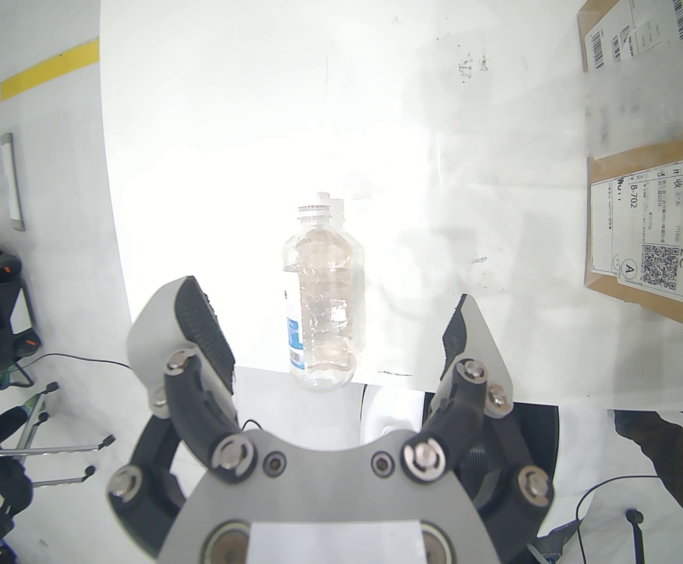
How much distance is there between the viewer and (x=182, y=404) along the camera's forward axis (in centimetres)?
7.2

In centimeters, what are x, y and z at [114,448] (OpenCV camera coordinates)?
(-129.3, 97.4, 140.6)

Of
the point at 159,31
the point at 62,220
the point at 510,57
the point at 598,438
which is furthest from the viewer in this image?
the point at 62,220

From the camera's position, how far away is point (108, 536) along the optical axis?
1.683m

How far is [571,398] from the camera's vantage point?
247 millimetres

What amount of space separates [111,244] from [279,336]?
1.222 metres

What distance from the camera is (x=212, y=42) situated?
240 mm

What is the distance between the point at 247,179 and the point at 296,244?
10.0 cm

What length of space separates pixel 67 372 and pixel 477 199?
206.1cm

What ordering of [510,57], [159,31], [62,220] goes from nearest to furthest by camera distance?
1. [510,57]
2. [159,31]
3. [62,220]

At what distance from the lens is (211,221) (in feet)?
0.940

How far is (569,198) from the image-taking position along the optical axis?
0.210m

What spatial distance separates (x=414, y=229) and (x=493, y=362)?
171mm

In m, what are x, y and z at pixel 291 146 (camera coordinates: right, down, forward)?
(-0.040, -0.137, 0.249)

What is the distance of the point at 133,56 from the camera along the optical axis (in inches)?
10.25

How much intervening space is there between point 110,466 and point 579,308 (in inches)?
91.35

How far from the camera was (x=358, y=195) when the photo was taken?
0.813 feet

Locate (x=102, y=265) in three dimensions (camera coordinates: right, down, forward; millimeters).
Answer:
(-1049, -88, 1114)

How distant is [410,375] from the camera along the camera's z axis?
0.918 ft

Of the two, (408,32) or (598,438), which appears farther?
(598,438)

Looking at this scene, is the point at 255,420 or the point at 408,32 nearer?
the point at 408,32

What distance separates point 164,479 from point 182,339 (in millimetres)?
43

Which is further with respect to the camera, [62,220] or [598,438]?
[62,220]
